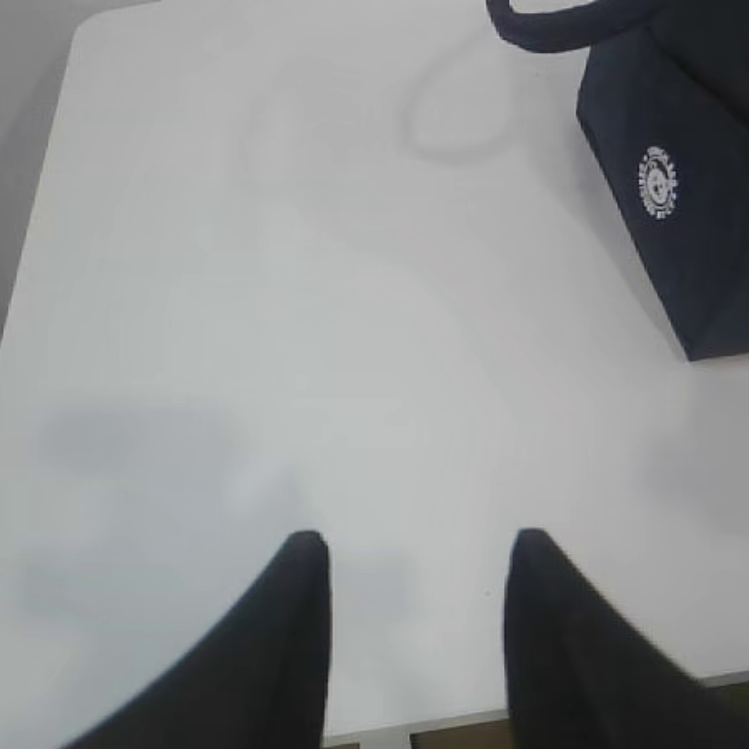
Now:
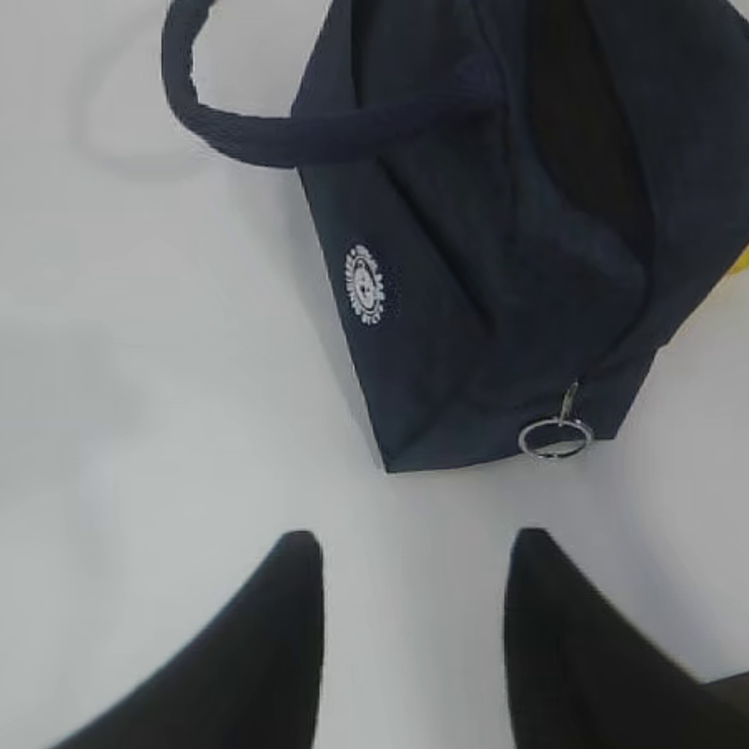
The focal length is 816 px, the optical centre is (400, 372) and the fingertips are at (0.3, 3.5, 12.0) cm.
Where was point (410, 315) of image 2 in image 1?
[702, 185]
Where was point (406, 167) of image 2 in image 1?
[688, 42]
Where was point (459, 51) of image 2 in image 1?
out of view
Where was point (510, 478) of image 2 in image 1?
out of view
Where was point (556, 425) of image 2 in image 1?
out of view
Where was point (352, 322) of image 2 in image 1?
[646, 227]
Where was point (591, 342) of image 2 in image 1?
out of view
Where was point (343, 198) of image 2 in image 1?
[632, 113]
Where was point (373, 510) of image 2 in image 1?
[677, 396]
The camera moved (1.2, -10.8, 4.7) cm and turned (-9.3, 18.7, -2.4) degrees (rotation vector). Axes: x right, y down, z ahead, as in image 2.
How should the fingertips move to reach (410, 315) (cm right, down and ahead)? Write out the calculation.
Match in image 1: (702, 185)
Lens distortion: small
With the camera's turn undone = (702, 185) rotated by (9.3, -18.7, 2.4) degrees = (440, 63)
Shift in y = 63 - 315 = -252 px
Pixels from centre = 63 - 372 = -309 px
Depth = (focal length × move down - pixels from centre × move ahead) / shift = (816 × (-10.8) - (-309) × 4.7) / (-252) = (-8812.8 - (-1452.3)) / (-252) = -7360.5 / (-252) = 29.2 cm
Right of the camera = (x - centre x) × depth / focal length = (410 - 400) × 29.2 / 816 = 0.4 cm
Down from the camera = (y - centre y) × depth / focal length = (315 - 372) × 29.2 / 816 = -2.0 cm
From the fingertips = (right, down, depth) - fingertips = (0.4, -2.0, 29.2) - (0.3, 3.5, 12.0) = (0.1, -5.5, 17.2) cm
Would the fingertips close on that exact spot? no
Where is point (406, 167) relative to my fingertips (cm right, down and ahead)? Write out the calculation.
Match in image 1: (688, 42)
Lens distortion: small
With the camera's turn undone = (688, 42) rotated by (9.3, -18.7, 2.4) degrees = (438, -90)
Shift in y = -90 - 167 = -257 px
Pixels from centre = -90 - 372 = -462 px
Depth = (focal length × move down - pixels from centre × move ahead) / shift = (816 × (-10.8) - (-462) × 4.7) / (-257) = (-8812.8 - (-2171.4)) / (-257) = -6641.4 / (-257) = 25.8 cm
Right of the camera = (x - centre x) × depth / focal length = (406 - 400) × 25.8 / 816 = 0.2 cm
Down from the camera = (y - centre y) × depth / focal length = (167 - 372) × 25.8 / 816 = -6.5 cm
From the fingertips = (right, down, depth) - fingertips = (0.2, -6.5, 25.8) - (0.3, 3.5, 12.0) = (-0.1, -10.0, 13.8) cm
Would the fingertips close on that exact spot? no
